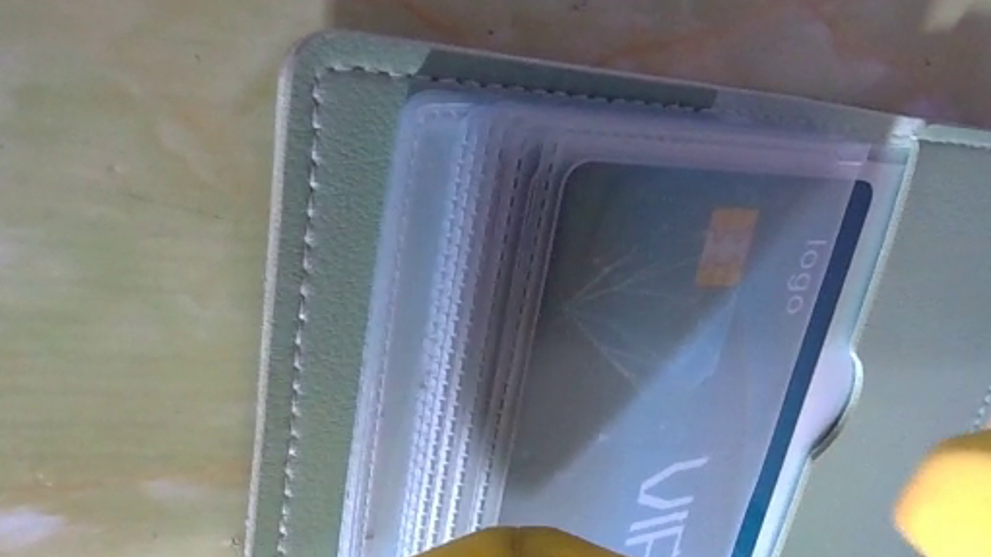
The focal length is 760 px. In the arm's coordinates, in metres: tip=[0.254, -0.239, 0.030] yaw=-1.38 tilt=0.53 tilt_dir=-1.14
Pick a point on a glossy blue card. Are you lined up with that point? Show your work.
Glossy blue card: pixel (664, 381)
Spot straight below the gripper: (501, 503)
Offset right in the picture ≈ 0.025 m
Offset up in the picture ≈ 0.012 m
Picture right, in the arm's axes = (cos(yaw), sin(yaw)) = (cos(-1.38), sin(-1.38)) = (0.190, -0.982)
Picture up, in the arm's axes = (-sin(yaw), cos(yaw)) = (0.982, 0.190)
Move = offset right × picture right + offset up × picture up = 0.025 × (0.190, -0.982) + 0.012 × (0.982, 0.190) = (0.017, -0.022) m
New position = tip + move = (0.254, -0.239) + (0.017, -0.022) = (0.271, -0.261) m
Distance to move = √(0.017² + (-0.022)²) = 0.028 m
Lined up (within 0.02 m)? 0.028 ≥ 0.02, so no
